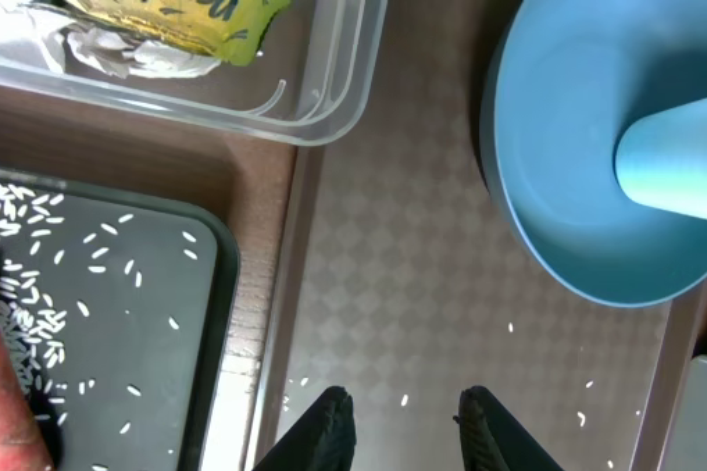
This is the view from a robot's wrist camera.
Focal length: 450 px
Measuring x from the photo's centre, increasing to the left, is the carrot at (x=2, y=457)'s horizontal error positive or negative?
positive
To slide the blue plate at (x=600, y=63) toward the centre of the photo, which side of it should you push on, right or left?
right
